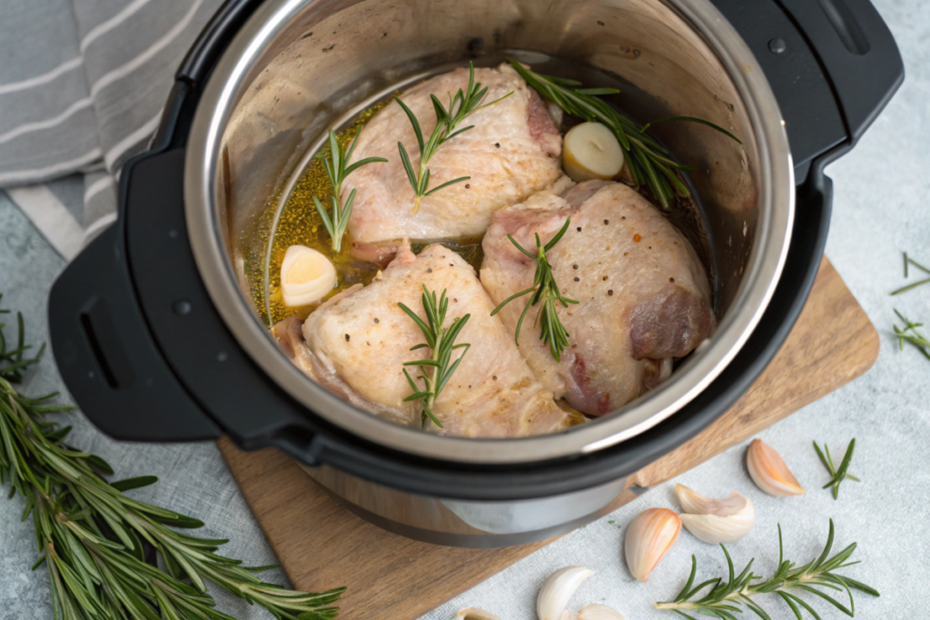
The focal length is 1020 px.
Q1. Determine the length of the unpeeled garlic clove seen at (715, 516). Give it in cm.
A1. 3.3 cm.

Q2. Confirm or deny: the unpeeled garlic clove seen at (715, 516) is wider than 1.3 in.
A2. No.

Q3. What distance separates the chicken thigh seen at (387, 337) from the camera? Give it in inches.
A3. 16.3 in.

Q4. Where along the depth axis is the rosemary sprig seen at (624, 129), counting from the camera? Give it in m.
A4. 0.464 m.

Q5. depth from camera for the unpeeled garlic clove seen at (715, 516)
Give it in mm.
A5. 468 mm.

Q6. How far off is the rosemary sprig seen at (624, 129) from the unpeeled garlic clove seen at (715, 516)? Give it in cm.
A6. 18.1 cm.

